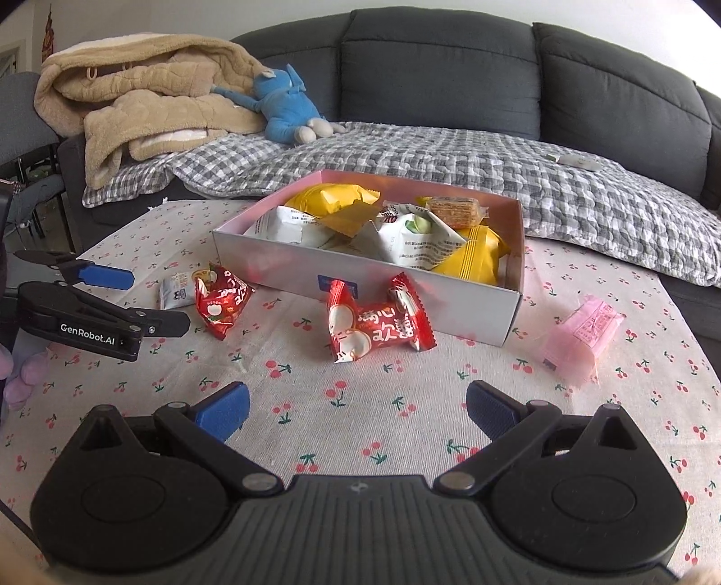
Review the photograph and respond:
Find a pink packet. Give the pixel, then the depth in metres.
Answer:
(581,338), 0.175 metres

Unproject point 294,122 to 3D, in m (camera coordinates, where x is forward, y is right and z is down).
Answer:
(0.684, -0.144, -0.424)

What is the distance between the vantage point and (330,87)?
818 mm

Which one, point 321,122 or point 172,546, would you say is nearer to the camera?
point 172,546

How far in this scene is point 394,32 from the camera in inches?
28.02

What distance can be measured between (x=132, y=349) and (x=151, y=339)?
0.08 m

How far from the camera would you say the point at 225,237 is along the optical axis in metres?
0.26

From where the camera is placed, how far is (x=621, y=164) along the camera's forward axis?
602 millimetres

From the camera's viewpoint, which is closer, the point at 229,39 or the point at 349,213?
the point at 349,213

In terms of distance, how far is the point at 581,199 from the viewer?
32.8cm

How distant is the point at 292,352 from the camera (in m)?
0.21

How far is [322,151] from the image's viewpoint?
0.47 m

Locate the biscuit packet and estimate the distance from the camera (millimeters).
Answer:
(176, 288), 266 millimeters

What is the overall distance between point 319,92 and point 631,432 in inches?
40.18

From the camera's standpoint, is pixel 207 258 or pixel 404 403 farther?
pixel 207 258

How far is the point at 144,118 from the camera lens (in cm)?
55.5

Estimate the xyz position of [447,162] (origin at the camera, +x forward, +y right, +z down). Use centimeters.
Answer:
(40.2, 11.8, -18.9)

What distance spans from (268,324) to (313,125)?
57.6cm
